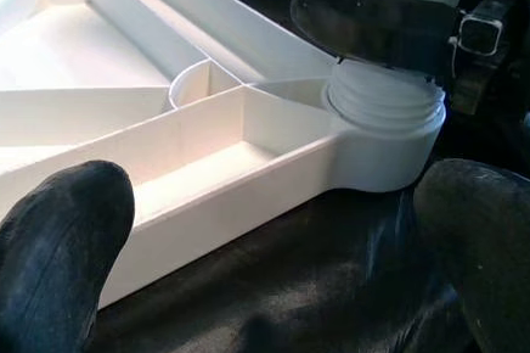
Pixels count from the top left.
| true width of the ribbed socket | 2.3 centimetres |
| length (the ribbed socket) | 4.7 centimetres |
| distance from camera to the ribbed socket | 18.6 centimetres |
